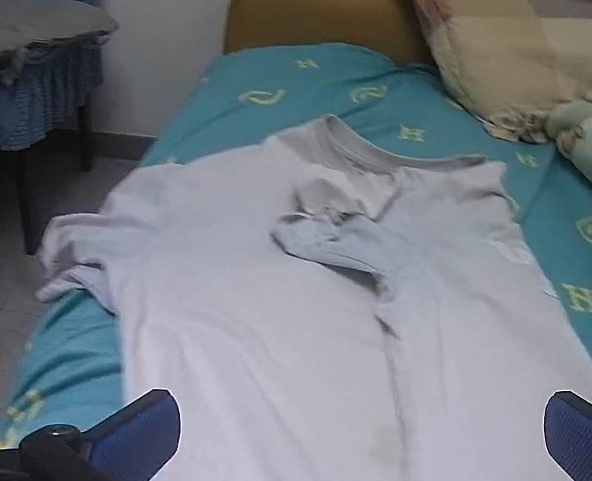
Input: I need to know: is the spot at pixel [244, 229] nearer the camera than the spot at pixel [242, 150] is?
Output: yes
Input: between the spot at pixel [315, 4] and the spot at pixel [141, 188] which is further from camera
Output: The spot at pixel [315, 4] lies farther out.
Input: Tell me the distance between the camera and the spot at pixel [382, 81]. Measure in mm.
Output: Around 1013 mm.
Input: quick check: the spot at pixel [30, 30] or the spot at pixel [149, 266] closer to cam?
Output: Looks like the spot at pixel [149, 266].
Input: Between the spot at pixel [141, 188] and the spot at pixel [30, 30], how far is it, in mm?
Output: Around 592 mm.
